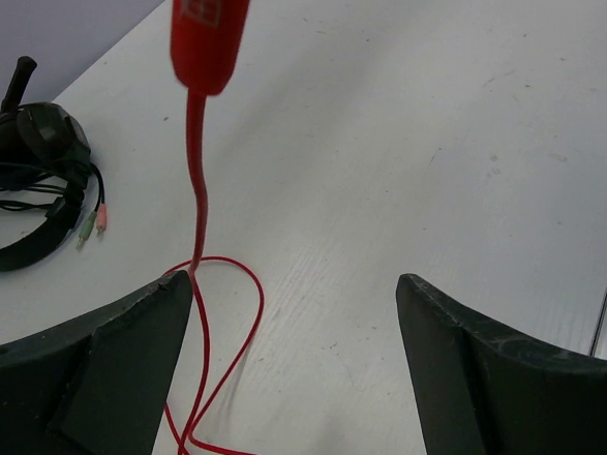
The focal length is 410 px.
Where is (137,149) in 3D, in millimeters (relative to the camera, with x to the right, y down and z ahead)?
(-199, -94, 489)

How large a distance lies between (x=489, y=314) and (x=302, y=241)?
16.2 cm

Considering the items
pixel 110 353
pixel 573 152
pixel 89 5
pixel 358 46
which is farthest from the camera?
pixel 89 5

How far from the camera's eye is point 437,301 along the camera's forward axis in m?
0.11

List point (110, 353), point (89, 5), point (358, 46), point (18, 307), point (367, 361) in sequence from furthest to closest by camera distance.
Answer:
point (89, 5)
point (358, 46)
point (18, 307)
point (367, 361)
point (110, 353)

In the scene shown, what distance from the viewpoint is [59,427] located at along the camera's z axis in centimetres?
7.3

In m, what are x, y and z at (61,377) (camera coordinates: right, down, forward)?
(-0.045, 0.028, 0.074)

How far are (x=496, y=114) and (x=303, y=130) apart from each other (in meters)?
0.19

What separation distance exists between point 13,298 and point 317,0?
20.93 inches

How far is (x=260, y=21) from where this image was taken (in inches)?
23.04

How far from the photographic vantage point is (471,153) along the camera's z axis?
0.37 metres

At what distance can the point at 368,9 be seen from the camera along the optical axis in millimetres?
538

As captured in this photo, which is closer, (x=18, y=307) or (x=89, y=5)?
(x=18, y=307)

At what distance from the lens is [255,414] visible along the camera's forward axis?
29.0 centimetres

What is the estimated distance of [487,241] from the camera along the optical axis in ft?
1.06

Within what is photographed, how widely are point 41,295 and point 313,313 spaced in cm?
27.7

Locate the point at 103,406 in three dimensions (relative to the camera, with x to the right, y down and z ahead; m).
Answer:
(-0.044, 0.040, 0.089)

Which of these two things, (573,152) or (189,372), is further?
(573,152)

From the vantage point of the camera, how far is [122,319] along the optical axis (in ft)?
0.33

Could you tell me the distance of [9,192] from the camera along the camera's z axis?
0.49 metres

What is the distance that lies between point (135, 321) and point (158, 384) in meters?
0.03

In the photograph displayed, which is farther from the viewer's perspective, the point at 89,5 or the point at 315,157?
the point at 89,5

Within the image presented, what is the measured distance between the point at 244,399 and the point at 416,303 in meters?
0.22
